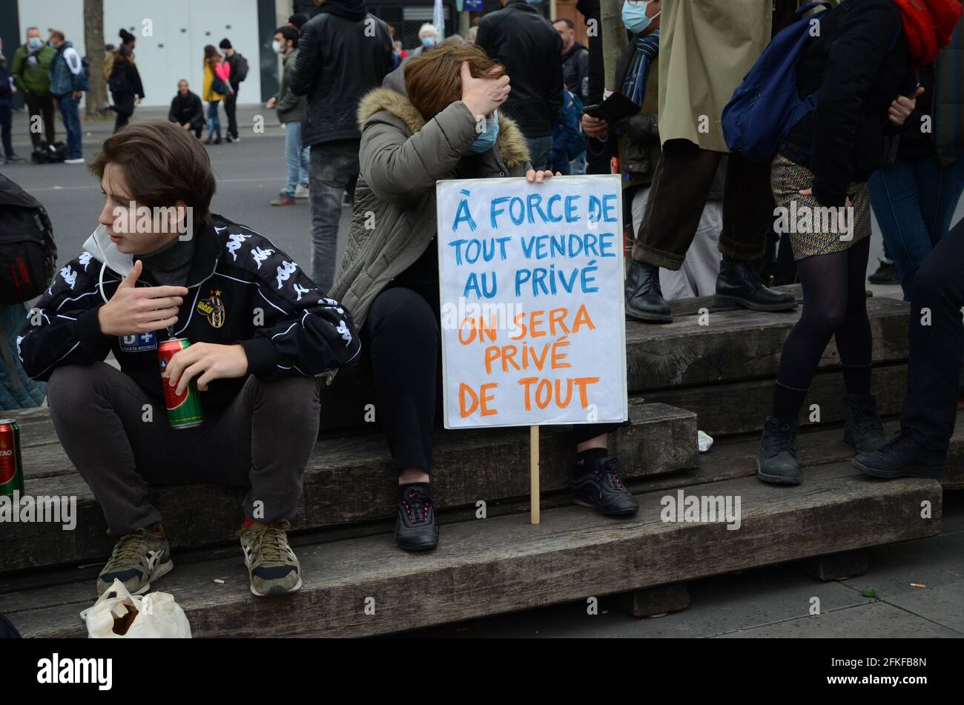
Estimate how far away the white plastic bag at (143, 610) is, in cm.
263.3
